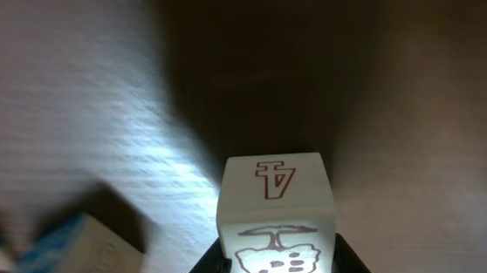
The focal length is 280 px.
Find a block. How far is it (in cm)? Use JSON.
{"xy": [276, 209], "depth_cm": 7.6}
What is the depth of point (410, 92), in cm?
9.1
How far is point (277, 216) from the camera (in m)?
0.075
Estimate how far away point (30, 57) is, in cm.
7.2
